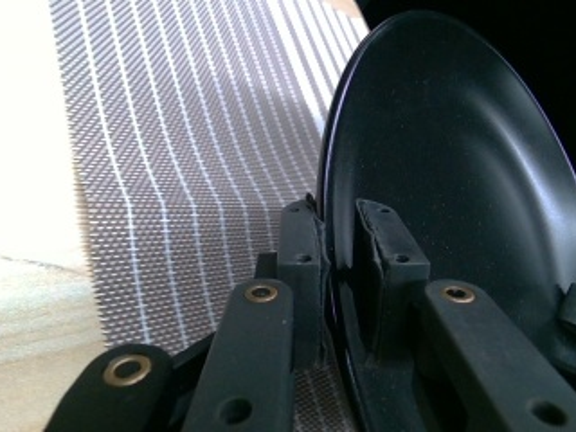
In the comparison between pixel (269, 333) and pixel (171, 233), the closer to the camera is pixel (269, 333).
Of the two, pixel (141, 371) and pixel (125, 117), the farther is pixel (125, 117).
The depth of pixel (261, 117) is 24 cm.
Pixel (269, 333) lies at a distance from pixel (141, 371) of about 2 cm.
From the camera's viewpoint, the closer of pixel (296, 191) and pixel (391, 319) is pixel (391, 319).
